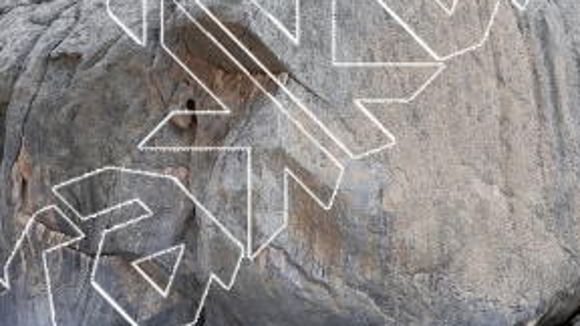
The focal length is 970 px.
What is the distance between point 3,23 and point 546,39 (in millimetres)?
2244

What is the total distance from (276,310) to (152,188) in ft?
2.11

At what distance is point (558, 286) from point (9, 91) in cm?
219

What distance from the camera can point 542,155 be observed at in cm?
349

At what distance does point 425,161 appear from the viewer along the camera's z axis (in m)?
3.17

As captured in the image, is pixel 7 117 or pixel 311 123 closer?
pixel 311 123

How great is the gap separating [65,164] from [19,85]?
405 millimetres

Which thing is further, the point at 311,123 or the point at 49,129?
the point at 49,129

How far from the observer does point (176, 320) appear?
331cm

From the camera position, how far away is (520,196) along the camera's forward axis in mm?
3390

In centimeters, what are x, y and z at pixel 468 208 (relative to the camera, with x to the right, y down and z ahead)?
(59, 15, 323)

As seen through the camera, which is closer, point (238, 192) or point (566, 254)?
point (238, 192)

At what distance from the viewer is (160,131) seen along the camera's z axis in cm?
330

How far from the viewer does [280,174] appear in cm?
295

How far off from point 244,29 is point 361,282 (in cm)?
86

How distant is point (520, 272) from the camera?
333cm

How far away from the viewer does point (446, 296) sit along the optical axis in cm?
316

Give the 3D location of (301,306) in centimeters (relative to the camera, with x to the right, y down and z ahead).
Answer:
(3, 44, 300)

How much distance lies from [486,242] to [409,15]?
81 centimetres

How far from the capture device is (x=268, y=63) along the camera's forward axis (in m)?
3.01

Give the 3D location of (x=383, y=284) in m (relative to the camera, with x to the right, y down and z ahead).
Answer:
(0.29, 0.38, 3.04)
